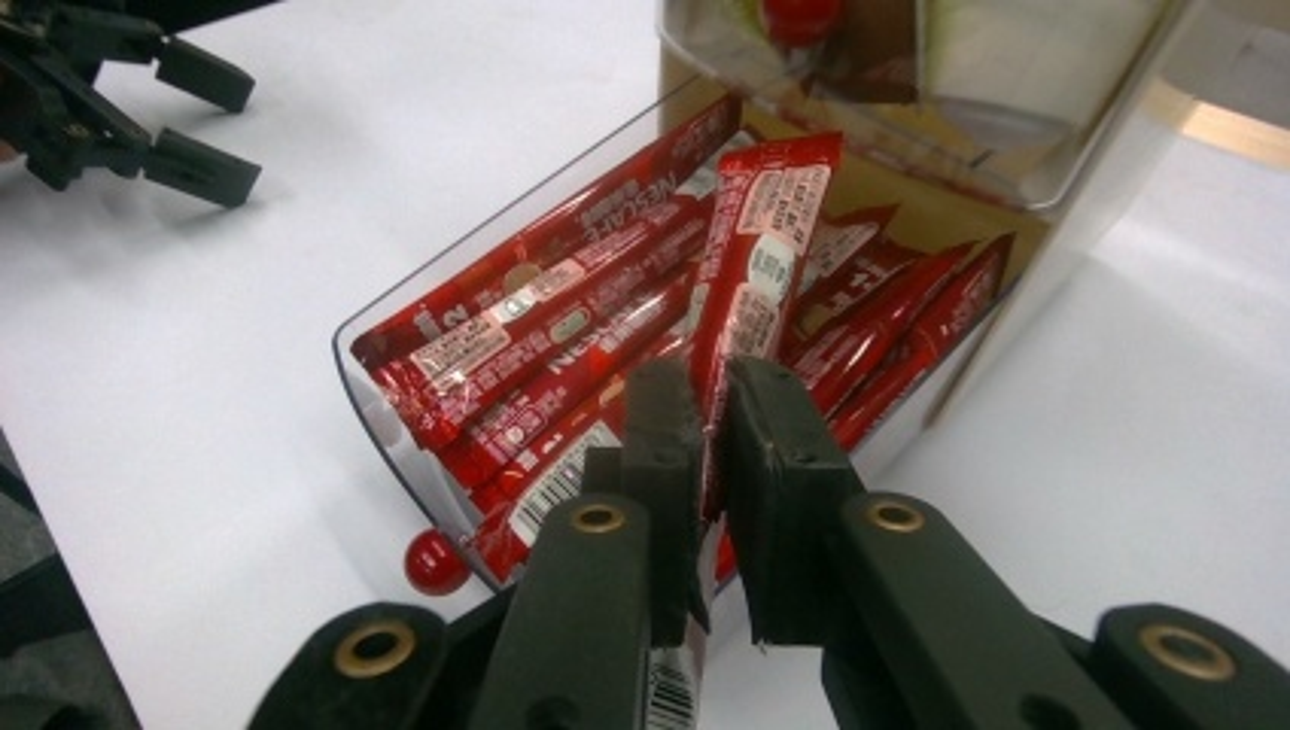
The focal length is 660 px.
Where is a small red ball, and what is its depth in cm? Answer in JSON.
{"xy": [436, 570], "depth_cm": 16.4}
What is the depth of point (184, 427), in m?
0.23
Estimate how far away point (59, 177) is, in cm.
26.1
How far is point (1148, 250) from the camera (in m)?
0.29
